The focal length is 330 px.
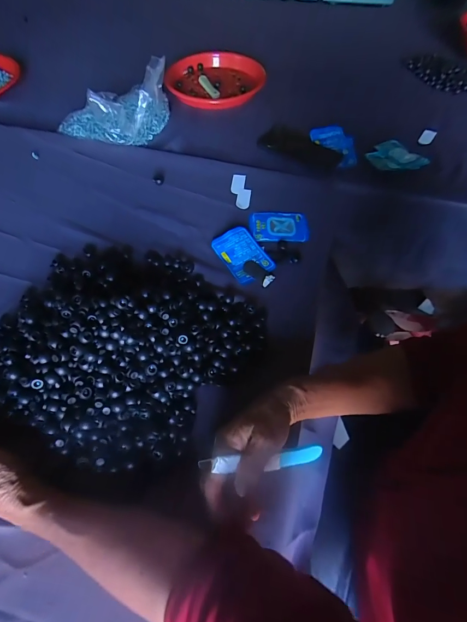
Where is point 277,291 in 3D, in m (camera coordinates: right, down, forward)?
(0.062, -0.029, 0.486)

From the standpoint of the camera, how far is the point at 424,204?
638mm

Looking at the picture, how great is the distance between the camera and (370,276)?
2.716ft

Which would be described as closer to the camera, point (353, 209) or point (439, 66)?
point (353, 209)

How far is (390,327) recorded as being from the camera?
2.950ft

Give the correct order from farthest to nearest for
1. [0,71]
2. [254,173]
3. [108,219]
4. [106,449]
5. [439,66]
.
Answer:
[439,66] > [0,71] > [254,173] > [108,219] > [106,449]

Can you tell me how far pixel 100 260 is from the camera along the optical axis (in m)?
0.479

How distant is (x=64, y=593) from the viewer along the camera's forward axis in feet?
1.012

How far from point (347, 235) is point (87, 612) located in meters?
0.709

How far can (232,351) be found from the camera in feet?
1.369

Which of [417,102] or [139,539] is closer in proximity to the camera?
[139,539]

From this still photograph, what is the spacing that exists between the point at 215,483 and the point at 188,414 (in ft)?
0.293

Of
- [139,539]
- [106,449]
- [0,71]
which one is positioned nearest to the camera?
[139,539]

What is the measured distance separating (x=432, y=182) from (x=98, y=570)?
759 mm

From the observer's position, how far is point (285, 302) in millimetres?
478

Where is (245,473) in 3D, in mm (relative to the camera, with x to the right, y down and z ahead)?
(9, 151, 310)

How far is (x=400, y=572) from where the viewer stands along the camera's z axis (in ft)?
1.077

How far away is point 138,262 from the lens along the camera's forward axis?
49.0 cm

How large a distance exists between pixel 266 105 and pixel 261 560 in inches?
37.01

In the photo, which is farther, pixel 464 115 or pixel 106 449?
pixel 464 115

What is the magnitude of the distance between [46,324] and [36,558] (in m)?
0.244

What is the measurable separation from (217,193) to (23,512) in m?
0.523

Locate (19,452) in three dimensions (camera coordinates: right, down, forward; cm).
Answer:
(-21.7, 14.2, 32.1)
